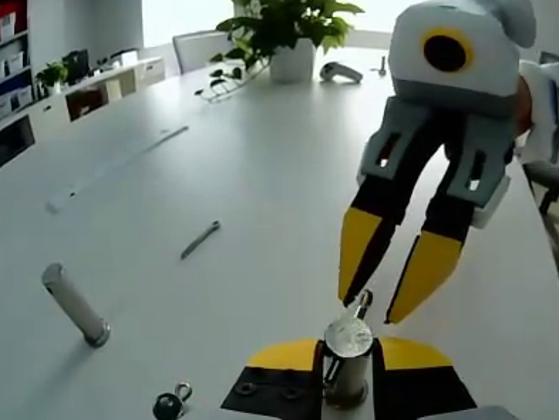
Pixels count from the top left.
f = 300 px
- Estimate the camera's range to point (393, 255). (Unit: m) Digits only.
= 0.231
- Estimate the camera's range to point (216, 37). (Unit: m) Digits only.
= 1.580
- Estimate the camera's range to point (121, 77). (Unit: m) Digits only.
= 2.748
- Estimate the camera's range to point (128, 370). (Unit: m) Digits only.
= 0.165
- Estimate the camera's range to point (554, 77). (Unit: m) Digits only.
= 0.145
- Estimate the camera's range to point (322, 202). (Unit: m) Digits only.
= 0.300
